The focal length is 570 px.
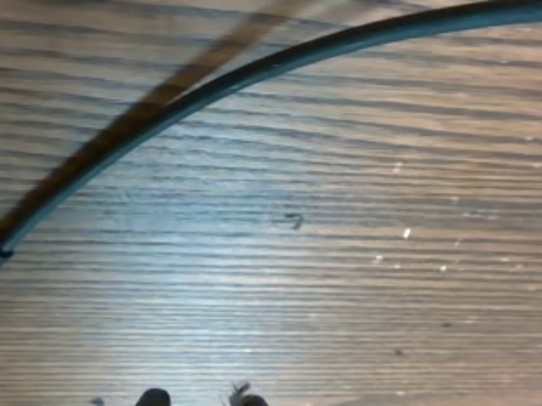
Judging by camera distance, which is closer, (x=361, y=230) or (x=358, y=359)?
(x=361, y=230)

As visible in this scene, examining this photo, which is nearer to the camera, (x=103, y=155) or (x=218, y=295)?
(x=103, y=155)

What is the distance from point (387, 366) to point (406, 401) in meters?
0.03

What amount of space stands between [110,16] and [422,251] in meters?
0.10

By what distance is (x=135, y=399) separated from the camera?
186mm

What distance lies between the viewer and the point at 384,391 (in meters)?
0.20

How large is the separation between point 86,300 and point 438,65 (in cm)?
10.6

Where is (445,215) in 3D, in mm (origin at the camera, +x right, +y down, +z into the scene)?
(43, 3, 148)

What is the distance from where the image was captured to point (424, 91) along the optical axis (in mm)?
123

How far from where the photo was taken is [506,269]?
166 millimetres

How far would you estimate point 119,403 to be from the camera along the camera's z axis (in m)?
0.19

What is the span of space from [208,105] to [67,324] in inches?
3.27

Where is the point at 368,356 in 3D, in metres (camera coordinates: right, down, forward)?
(0.031, 0.050, 0.186)

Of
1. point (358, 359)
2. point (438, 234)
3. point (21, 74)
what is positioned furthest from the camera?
point (358, 359)

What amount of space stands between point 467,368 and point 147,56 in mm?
153

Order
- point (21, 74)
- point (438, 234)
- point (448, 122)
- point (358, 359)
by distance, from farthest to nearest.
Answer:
1. point (358, 359)
2. point (438, 234)
3. point (448, 122)
4. point (21, 74)

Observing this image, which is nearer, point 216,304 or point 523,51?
point 523,51

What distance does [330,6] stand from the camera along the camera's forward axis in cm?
10.8

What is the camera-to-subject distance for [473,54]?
11.9 cm

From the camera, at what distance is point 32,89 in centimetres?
11.0

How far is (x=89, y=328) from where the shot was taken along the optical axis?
15.9 cm

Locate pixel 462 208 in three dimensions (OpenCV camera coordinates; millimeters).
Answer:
(47, 1, 147)
